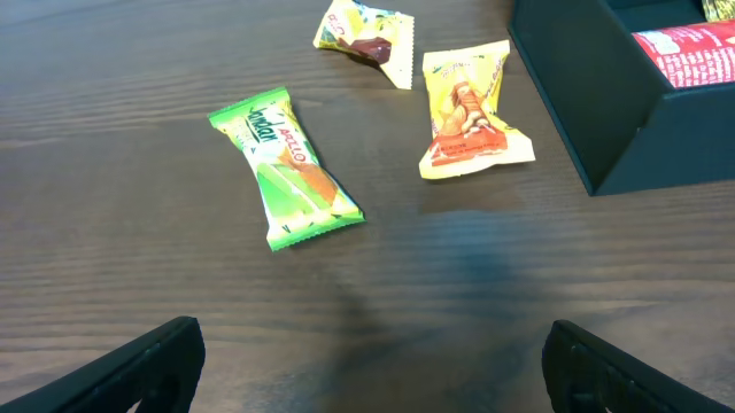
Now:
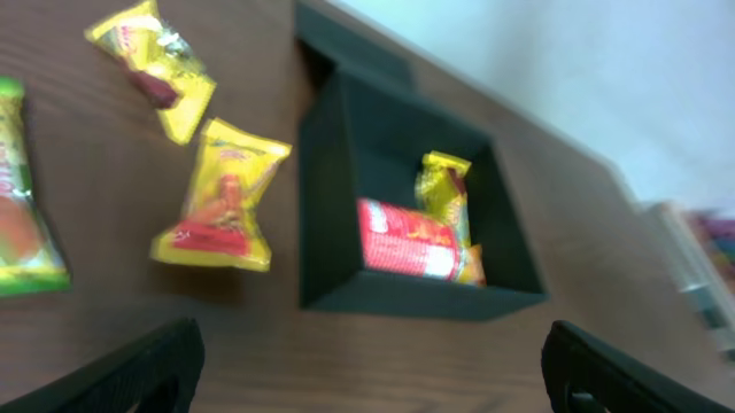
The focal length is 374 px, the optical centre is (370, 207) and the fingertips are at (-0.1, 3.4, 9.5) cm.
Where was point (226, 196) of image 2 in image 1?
[461, 102]
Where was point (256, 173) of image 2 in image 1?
[484, 75]
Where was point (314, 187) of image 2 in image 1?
[553, 64]
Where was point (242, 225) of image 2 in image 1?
[489, 123]
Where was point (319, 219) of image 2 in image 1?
[575, 88]
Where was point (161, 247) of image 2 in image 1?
[425, 167]
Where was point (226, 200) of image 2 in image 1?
[464, 105]
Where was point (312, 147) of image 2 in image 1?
[534, 30]
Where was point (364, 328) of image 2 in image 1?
[692, 200]
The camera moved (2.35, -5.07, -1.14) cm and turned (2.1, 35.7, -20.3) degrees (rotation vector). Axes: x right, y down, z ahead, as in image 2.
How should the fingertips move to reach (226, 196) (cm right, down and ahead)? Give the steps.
Same point in image 1: (461, 102)
Lens distortion: small
Without the rotation = (461, 102) rotated by (-2.1, -35.7, 20.3) degrees = (255, 111)
Parallax in y = 111 - 196 = -85 px
Pixels from centre = 111 - 207 = -96 px
Depth = (focal length * move down - pixels from centre * move ahead) / parallax = (374 * (-5.07) - (-96) * (-1.14)) / (-85) = (-1896.18 - 109.44) / (-85) = -2005.62 / (-85) = 23.6 cm
Right of the camera = (x - centre x) * depth / focal length = (226 - 370) * 23.6 / 374 = -9.1 cm
Down from the camera = (y - centre y) * depth / focal length = (196 - 207) * 23.6 / 374 = -0.7 cm
Offset = (right, down, depth) - fingertips = (-9.1, -0.7, 23.6) - (-0.1, 3.4, 9.5) = (-9.0, -4.1, 14.1) cm
Between the fingers? no
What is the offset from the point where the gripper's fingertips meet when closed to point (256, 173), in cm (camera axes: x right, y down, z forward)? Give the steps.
Same point in image 1: (484, 75)
Lens distortion: small
Without the rotation = (484, 75) rotated by (-2.1, -35.7, 20.3) degrees = (284, 98)
Parallax in y = 98 - 173 = -75 px
Pixels from centre = 98 - 207 = -109 px
Depth = (focal length * move down - pixels from centre * move ahead) / parallax = (374 * (-5.07) - (-109) * (-1.14)) / (-75) = (-1896.18 - 124.26) / (-75) = -2020.44 / (-75) = 26.9 cm
Right of the camera = (x - centre x) * depth / focal length = (256 - 370) * 26.9 / 374 = -8.2 cm
Down from the camera = (y - centre y) * depth / focal length = (173 - 207) * 26.9 / 374 = -2.4 cm
Offset = (right, down, depth) - fingertips = (-8.2, -2.4, 26.9) - (-0.1, 3.4, 9.5) = (-8.1, -5.8, 17.4) cm
Between the fingers? no
